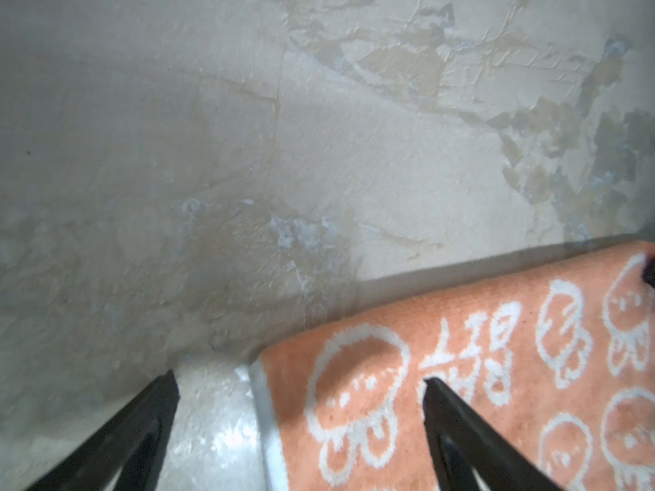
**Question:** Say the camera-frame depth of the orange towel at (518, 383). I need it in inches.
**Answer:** 5.9

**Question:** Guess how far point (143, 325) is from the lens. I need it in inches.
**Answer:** 3.7

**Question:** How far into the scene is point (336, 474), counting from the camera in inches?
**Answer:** 4.7

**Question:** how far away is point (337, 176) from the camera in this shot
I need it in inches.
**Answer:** 4.6

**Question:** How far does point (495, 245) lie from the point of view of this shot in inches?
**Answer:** 5.9

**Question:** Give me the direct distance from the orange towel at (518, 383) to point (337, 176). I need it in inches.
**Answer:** 5.2

